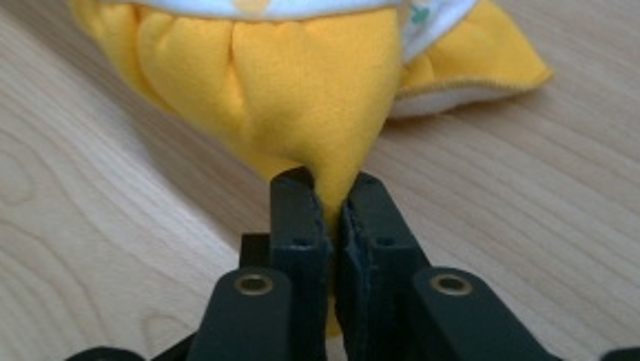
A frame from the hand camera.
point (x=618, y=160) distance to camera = 14.0 centimeters
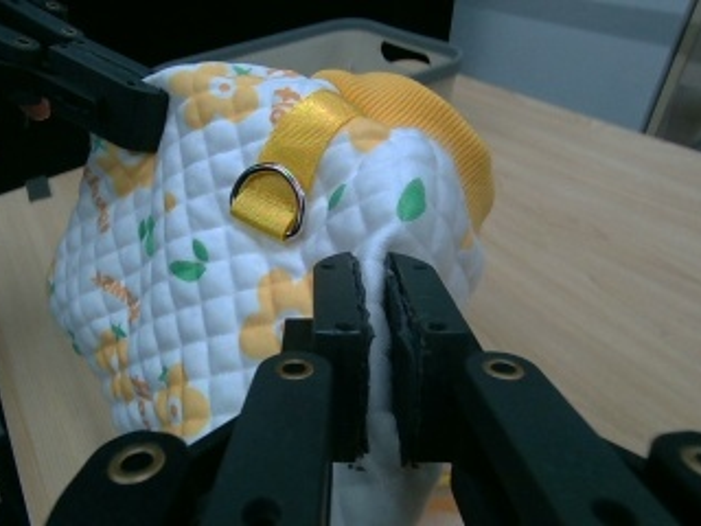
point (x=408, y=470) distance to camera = 8.8 centimeters
